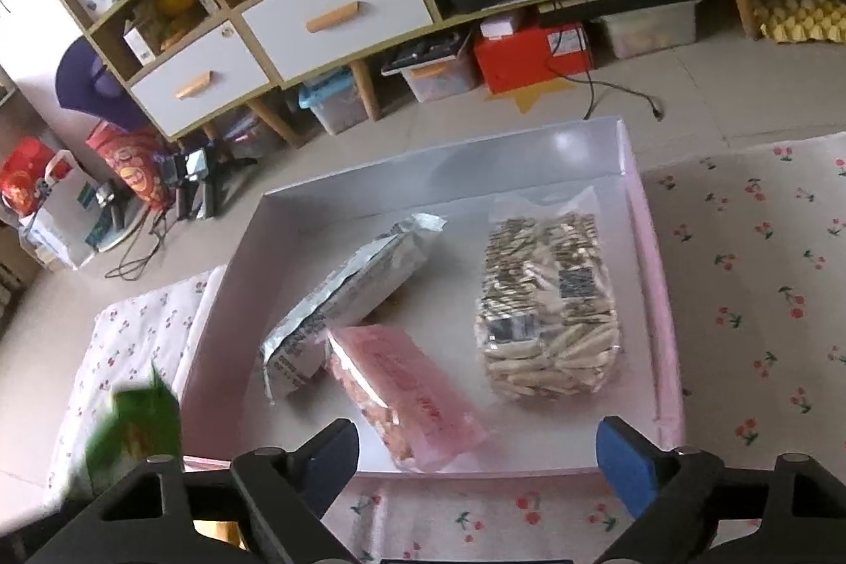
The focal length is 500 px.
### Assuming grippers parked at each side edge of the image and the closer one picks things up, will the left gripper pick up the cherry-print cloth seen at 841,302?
no

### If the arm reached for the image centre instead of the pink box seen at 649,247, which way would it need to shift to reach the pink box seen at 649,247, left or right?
right

